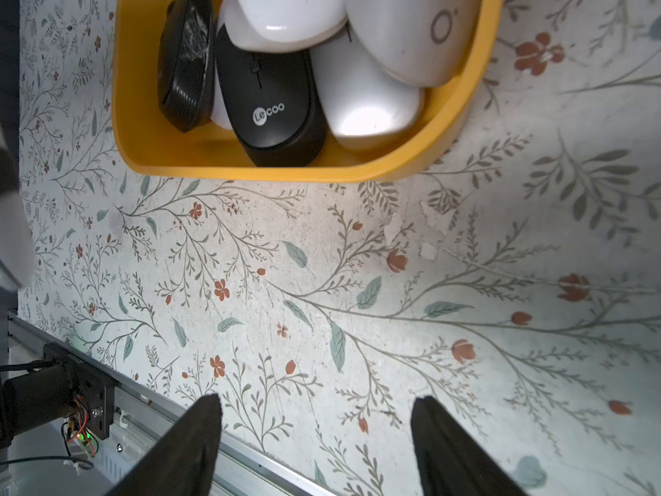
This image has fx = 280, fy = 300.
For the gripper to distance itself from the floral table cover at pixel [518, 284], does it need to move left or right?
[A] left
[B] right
A
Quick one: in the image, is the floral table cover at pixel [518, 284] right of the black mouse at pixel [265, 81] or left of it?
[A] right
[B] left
A
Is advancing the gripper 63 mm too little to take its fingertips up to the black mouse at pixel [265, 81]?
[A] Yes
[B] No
A
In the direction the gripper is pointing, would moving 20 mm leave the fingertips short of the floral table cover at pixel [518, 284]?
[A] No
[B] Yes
B
